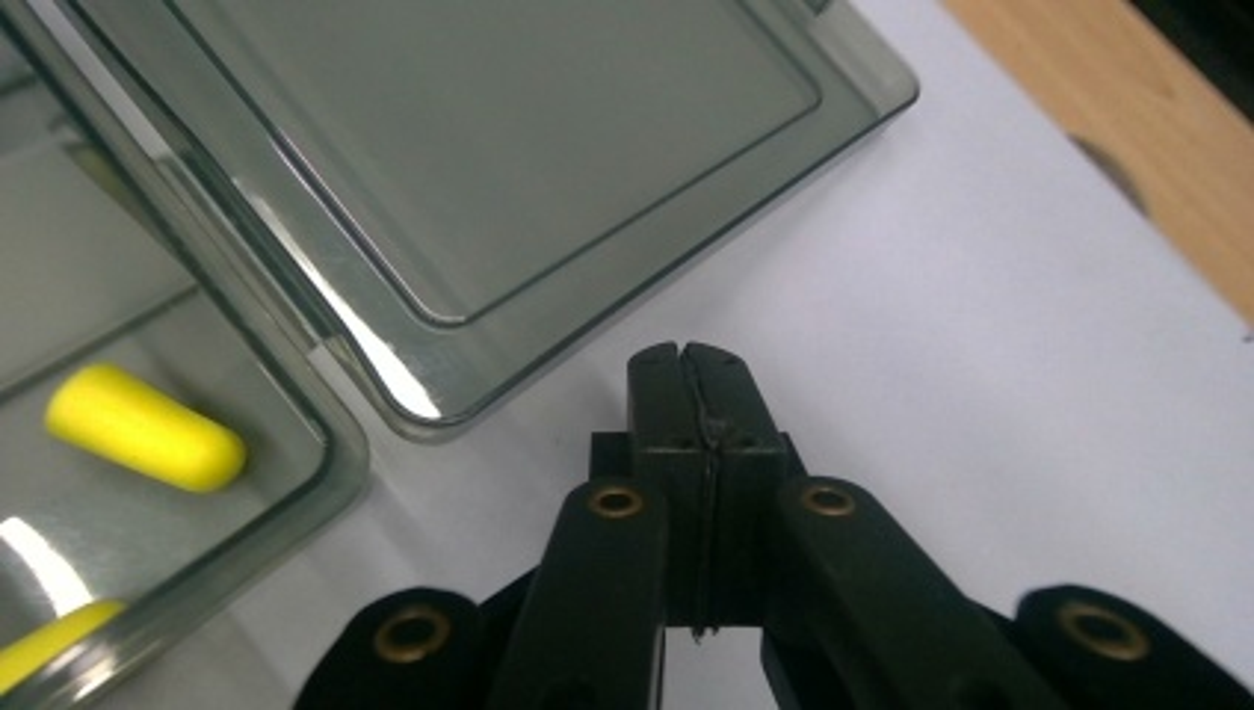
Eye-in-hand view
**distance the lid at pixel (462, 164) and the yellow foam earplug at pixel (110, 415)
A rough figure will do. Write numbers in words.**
Three inches

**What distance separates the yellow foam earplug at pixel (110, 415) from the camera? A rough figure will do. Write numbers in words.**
Four inches

